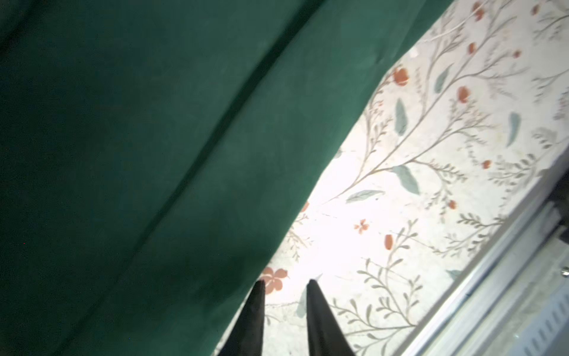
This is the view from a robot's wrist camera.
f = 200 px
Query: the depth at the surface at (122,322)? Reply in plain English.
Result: The distance between the lens and the surface at (122,322) is 105 mm.
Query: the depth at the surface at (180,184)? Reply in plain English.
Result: The distance between the lens and the surface at (180,184) is 107 mm.
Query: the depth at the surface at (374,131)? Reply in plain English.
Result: The distance between the lens and the surface at (374,131) is 136 mm.
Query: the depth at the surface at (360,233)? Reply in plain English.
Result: The distance between the lens and the surface at (360,233) is 140 mm.
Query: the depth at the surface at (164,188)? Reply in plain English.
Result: The distance between the lens and the surface at (164,188) is 106 mm.
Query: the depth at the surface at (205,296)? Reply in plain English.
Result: The distance between the lens and the surface at (205,296) is 113 mm.
